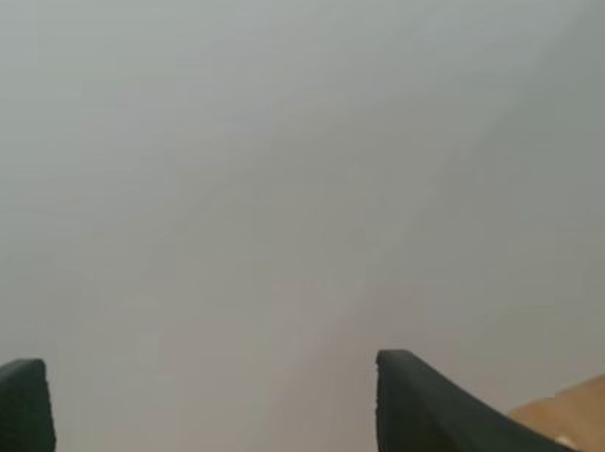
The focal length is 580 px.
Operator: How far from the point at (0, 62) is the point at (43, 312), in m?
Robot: about 0.198 m
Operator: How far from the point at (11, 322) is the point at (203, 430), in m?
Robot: about 0.206 m
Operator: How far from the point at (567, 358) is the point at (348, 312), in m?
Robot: about 0.263 m
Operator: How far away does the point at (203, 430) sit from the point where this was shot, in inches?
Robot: about 21.6 in
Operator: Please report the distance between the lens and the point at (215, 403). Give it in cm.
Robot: about 54.1 cm
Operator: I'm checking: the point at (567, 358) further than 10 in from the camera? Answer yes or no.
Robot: yes
